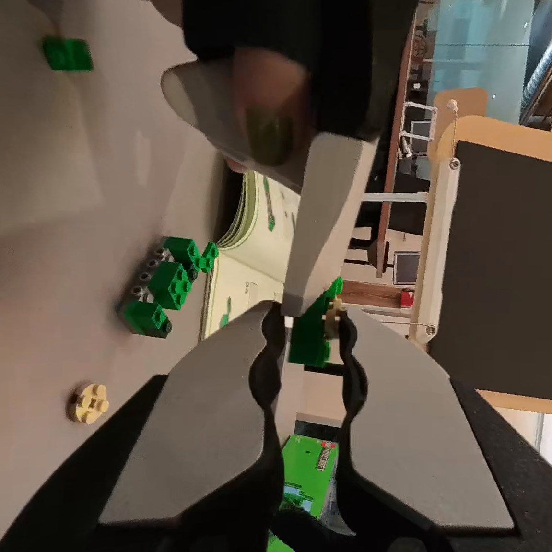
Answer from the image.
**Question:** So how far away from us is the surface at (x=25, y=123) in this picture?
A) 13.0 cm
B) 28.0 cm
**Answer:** A

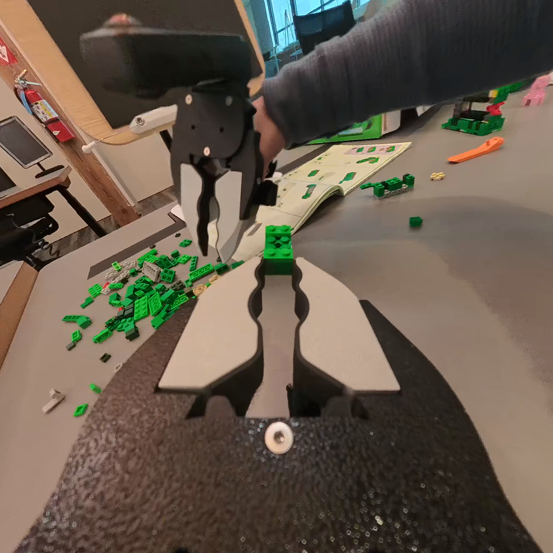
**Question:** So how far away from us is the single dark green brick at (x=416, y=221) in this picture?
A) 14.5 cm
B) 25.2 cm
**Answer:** B

